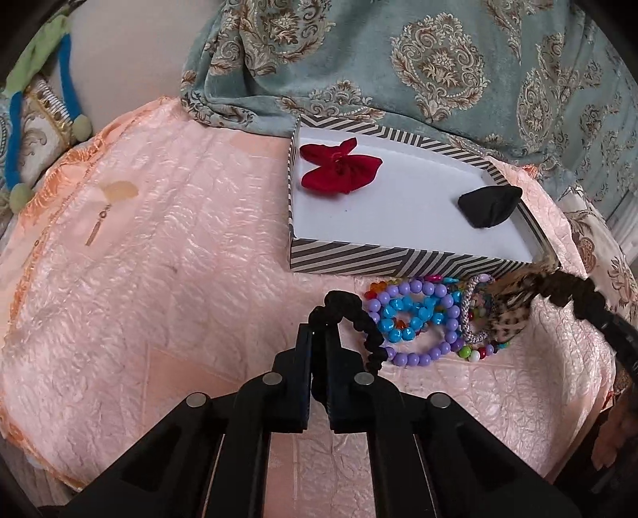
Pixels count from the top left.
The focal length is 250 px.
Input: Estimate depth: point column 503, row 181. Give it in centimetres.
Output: Roughly 29.6 cm
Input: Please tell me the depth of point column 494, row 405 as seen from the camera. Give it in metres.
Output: Roughly 0.130 m
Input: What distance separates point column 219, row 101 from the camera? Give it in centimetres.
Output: Roughly 31.3 cm
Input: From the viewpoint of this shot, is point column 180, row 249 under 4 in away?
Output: Nope
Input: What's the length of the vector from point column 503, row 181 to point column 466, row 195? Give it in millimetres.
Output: Roughly 130 mm
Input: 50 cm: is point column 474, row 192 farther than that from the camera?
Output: Nope
